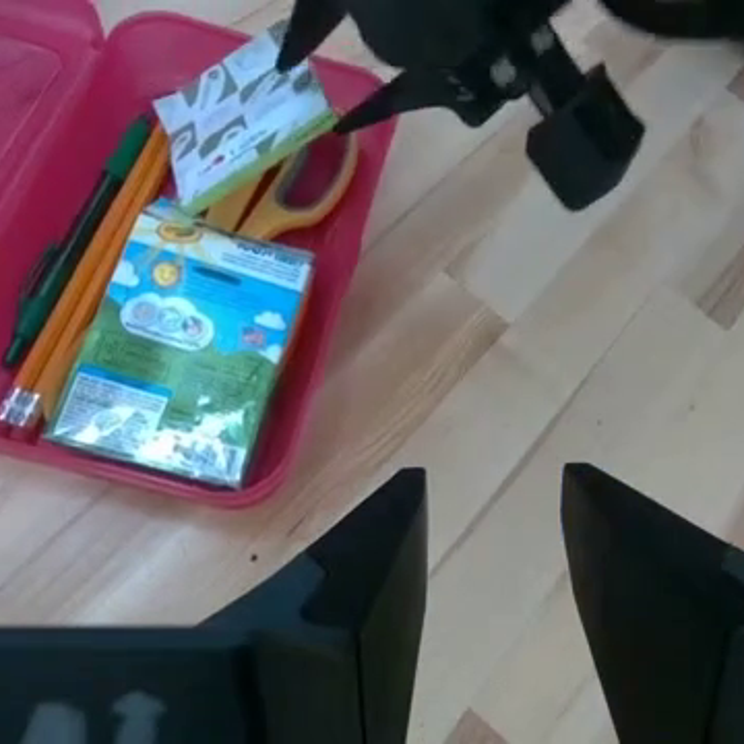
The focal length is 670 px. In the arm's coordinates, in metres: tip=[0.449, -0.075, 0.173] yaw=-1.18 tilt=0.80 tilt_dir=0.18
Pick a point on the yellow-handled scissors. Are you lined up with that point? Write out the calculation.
Yellow-handled scissors: at (304, 184)
Spot straight below the gripper: (364, 606)
Offset right in the picture ≈ -0.039 m
Offset up in the picture ≈ 0.194 m
Picture right, in the arm's axes = (cos(yaw), sin(yaw)) = (cos(-1.18), sin(-1.18)) = (0.381, -0.925)
Picture up, in the arm's axes = (-sin(yaw), cos(yaw)) = (0.925, 0.381)
Move = offset right × picture right + offset up × picture up = -0.039 × (0.381, -0.925) + 0.194 × (0.925, 0.381) = (0.165, 0.110) m
Goal = tip + move = (0.449, -0.075) + (0.165, 0.110) = (0.614, 0.035) m
Distance to move = √(0.165² + 0.110²) = 0.198 m
Lined up (within 0.02 m)? 0.198 ≥ 0.02, so no
